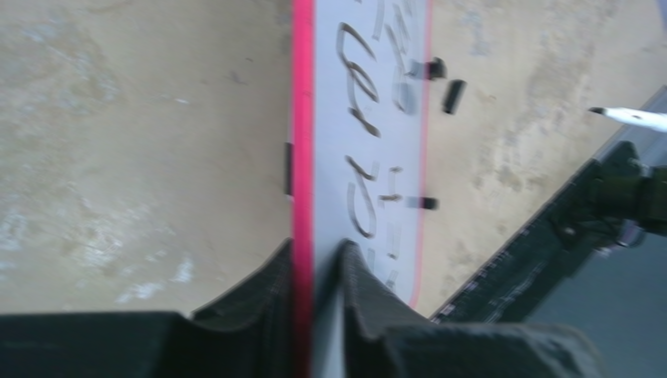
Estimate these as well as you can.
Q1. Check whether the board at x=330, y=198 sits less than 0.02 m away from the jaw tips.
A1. no

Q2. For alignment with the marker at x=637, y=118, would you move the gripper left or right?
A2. right

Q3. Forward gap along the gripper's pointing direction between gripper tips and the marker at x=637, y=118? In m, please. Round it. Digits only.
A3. 0.07

